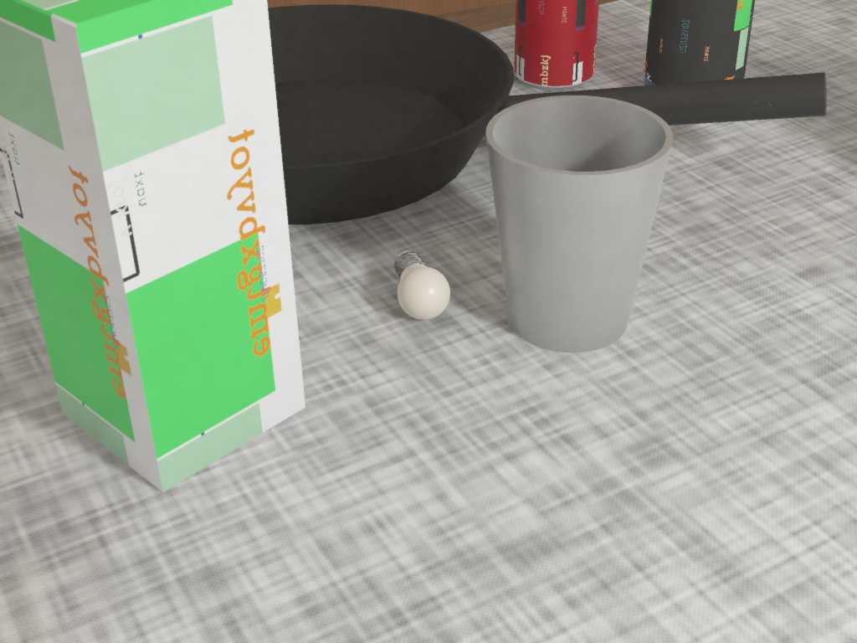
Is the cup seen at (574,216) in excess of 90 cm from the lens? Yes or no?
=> no
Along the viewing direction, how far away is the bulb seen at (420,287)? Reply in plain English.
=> About 54.5 cm from the camera.
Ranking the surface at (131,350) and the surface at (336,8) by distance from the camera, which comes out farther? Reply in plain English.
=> The surface at (336,8), by depth.
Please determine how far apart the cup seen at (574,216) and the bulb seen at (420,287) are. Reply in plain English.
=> It comes to 8.9 cm.
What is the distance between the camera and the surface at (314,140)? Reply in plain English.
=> 71.4 cm.
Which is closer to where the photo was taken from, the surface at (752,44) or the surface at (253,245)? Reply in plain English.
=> I'd say the surface at (253,245).
